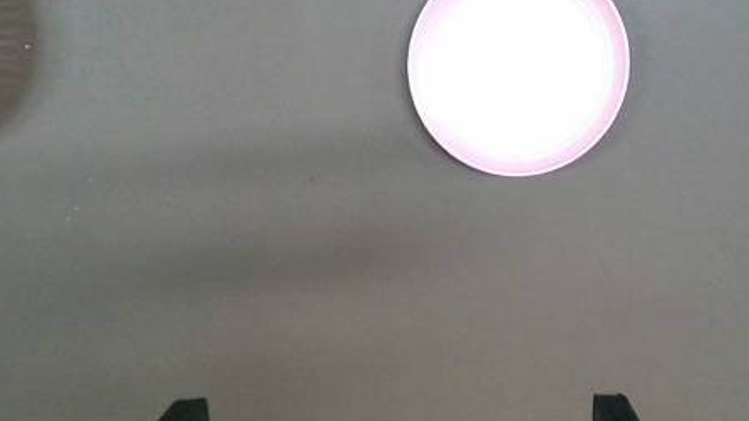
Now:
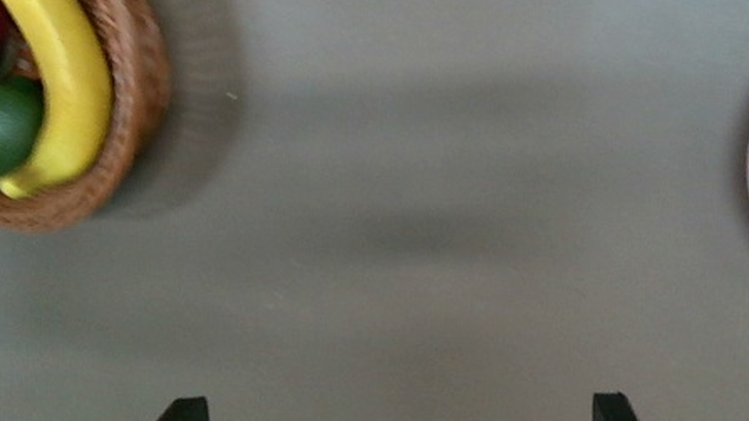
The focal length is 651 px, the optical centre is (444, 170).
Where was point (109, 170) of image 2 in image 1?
out of view
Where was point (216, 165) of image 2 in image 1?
[15, 105]
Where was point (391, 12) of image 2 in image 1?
out of view
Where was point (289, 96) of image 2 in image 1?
[77, 45]
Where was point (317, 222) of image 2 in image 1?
[106, 145]
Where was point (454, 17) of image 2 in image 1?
out of view
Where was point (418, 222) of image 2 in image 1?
[188, 138]
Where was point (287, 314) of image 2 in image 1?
[84, 224]
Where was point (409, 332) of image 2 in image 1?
[187, 226]
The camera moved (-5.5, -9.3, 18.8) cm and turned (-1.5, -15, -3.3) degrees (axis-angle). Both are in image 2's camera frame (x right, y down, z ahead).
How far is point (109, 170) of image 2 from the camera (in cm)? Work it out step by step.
Same point in image 1: out of view, so can't triangulate
Estimated depth ≈ 44.0 cm
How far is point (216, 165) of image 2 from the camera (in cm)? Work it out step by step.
Same point in image 1: (15, 105)
Lens distortion: small
Without the rotation = (15, 105) rotated by (1.5, 15, 3.3) degrees = (231, 79)
Shift in y = 79 − 165 = -86 px
Pixels from centre = 79 − 170 = -91 px
Depth = (focal length × move down − pixels from centre × move ahead) / shift = (651 × (-9.3) − (-91) × 18.8) / (-86) = (-6054.3 − (-1710.8)) / (-86) = -4343.5 / (-86) = 50.5 cm
